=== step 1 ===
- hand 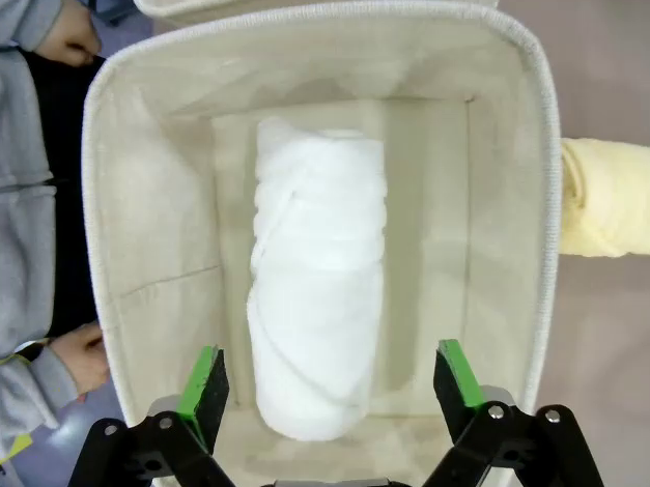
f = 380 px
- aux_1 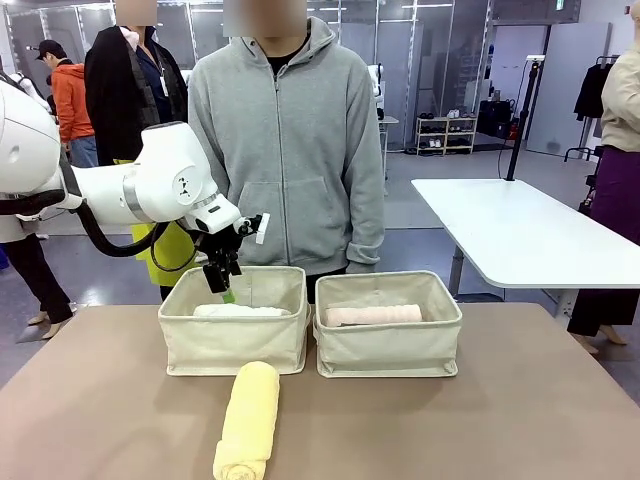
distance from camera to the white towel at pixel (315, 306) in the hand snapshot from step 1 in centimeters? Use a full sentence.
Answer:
The white towel at pixel (315, 306) in the hand snapshot from step 1 sits 22.0 cm from the camera.
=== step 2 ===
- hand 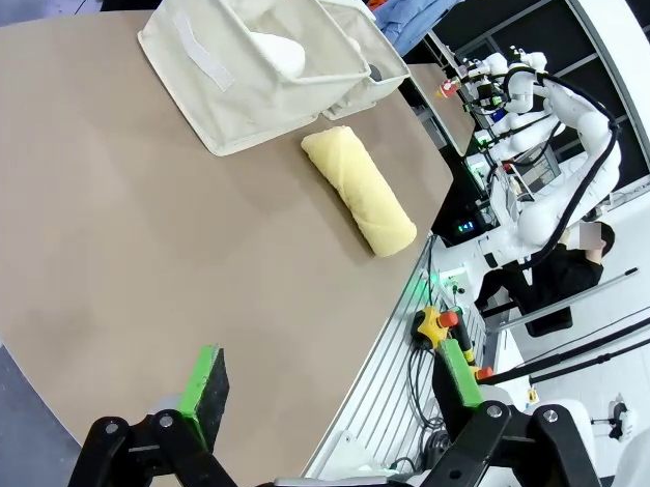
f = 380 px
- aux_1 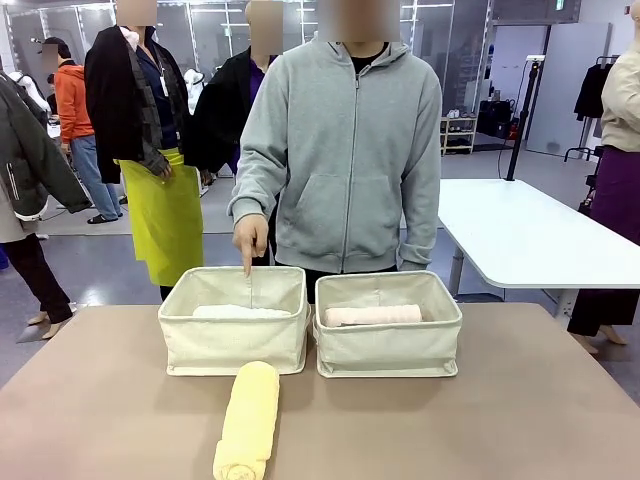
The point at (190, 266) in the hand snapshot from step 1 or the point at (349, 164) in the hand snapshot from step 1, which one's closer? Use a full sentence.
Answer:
Of the point at (349, 164) in the hand snapshot from step 1 and the point at (190, 266) in the hand snapshot from step 1, the lower depth value goes to the point at (349, 164) in the hand snapshot from step 1.
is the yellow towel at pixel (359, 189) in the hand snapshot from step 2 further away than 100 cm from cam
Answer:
no
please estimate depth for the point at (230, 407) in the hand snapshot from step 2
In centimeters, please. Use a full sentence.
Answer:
Relative to the camera, the point at (230, 407) in the hand snapshot from step 2 sits at a depth of 31.9 cm.
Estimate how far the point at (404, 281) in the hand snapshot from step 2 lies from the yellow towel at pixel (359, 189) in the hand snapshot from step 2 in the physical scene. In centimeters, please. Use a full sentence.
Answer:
A string stretched from the yellow towel at pixel (359, 189) in the hand snapshot from step 2 to the point at (404, 281) in the hand snapshot from step 2 would measure 19.4 cm.
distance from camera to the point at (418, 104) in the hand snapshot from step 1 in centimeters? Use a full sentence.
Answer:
The range from the camera to the point at (418, 104) in the hand snapshot from step 1 is 26.0 cm.
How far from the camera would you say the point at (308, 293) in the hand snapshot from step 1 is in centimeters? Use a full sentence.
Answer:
The scene depth at the point at (308, 293) in the hand snapshot from step 1 is 21.9 cm.
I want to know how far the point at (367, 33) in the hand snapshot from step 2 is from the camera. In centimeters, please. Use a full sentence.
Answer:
Looking through the camera, the point at (367, 33) in the hand snapshot from step 2 is about 81.8 cm away.
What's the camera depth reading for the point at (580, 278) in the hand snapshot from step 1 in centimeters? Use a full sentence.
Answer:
From where the picture was taken, the point at (580, 278) in the hand snapshot from step 1 is about 26.0 cm away.
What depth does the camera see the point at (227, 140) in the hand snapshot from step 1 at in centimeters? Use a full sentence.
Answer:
From where the picture was taken, the point at (227, 140) in the hand snapshot from step 1 is about 28.3 cm away.
